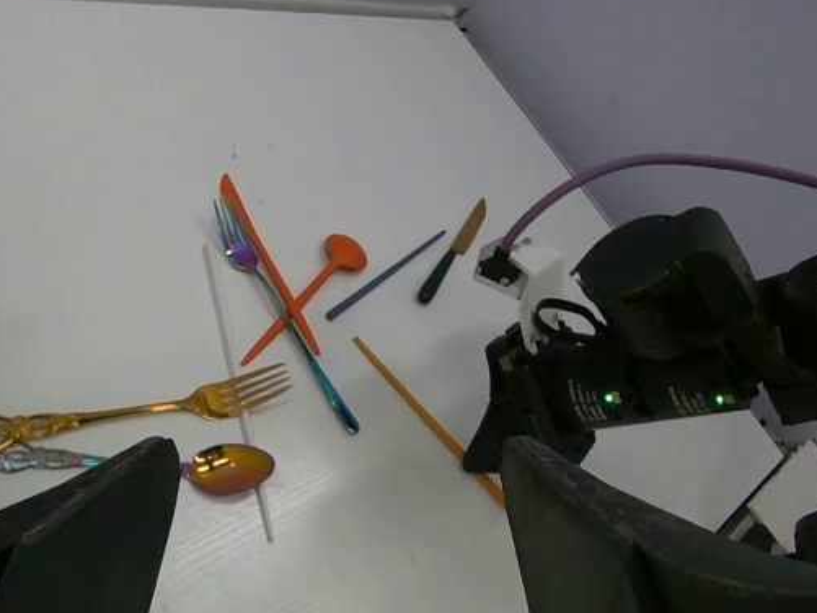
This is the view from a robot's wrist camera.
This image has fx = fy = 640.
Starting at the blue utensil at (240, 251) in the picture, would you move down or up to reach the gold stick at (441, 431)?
Down
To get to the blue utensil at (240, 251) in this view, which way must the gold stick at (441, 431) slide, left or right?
Left
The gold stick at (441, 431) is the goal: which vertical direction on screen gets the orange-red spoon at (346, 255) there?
Down
